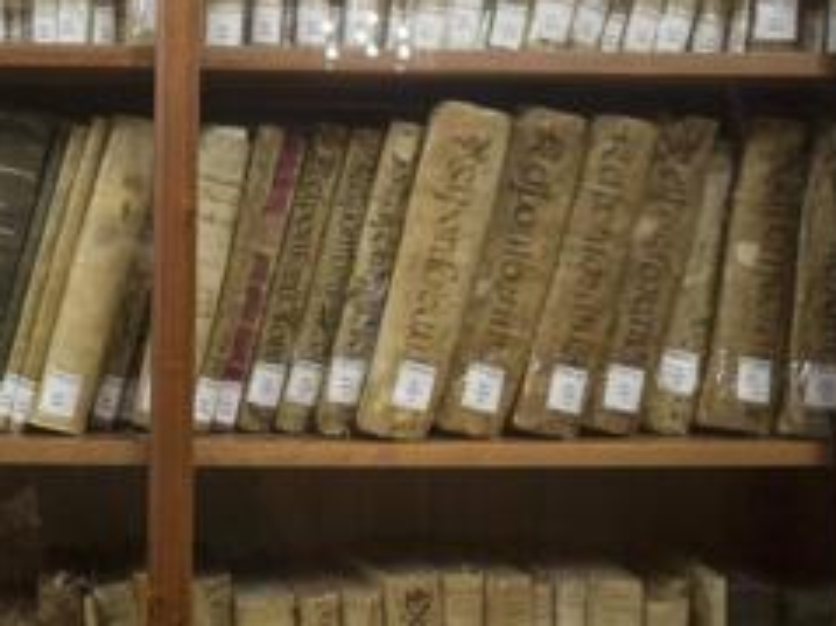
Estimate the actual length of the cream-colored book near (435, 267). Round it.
Approx. 0.3 m

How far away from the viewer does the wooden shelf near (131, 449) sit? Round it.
Approx. 1.9 m

